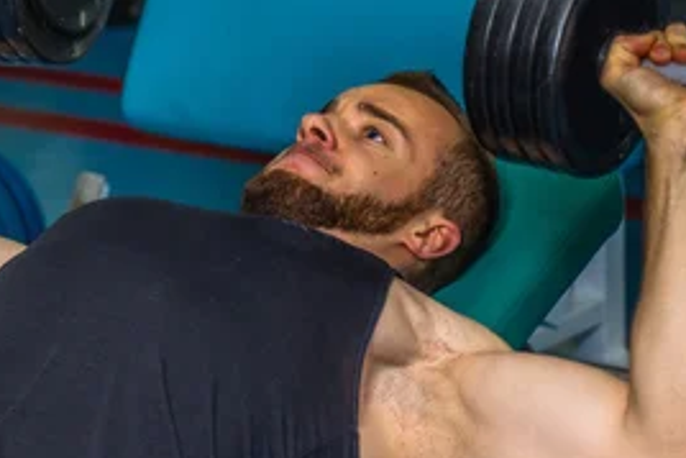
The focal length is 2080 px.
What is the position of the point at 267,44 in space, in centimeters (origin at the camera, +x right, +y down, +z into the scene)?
(-9, -22, 247)

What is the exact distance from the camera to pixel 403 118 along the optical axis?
205 centimetres

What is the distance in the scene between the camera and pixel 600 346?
3241 millimetres

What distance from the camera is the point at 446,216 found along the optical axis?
6.73 ft

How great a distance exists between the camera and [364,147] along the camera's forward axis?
6.68ft

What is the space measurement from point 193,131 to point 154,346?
2.69ft

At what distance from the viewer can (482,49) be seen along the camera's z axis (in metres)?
1.80

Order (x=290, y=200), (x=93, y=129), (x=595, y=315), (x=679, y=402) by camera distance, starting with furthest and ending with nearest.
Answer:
(x=93, y=129)
(x=595, y=315)
(x=290, y=200)
(x=679, y=402)

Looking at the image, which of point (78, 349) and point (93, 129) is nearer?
point (78, 349)

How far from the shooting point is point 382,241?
6.64ft

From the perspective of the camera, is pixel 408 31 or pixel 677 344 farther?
pixel 408 31

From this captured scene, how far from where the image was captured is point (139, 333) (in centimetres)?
175

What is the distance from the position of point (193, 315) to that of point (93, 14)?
50 centimetres

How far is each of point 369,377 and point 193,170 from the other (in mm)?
2535

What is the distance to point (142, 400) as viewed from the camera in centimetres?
173

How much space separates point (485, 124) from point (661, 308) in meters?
0.29

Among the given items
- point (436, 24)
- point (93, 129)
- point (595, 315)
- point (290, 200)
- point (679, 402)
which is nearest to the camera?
point (679, 402)

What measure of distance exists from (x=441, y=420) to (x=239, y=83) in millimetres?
776

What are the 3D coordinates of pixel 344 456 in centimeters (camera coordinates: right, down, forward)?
(0, 20, 181)

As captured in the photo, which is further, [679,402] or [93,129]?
[93,129]

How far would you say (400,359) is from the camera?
1.85m

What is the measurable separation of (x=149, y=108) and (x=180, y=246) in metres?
0.74

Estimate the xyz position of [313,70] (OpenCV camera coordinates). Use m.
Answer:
(-0.03, -0.19, 2.43)
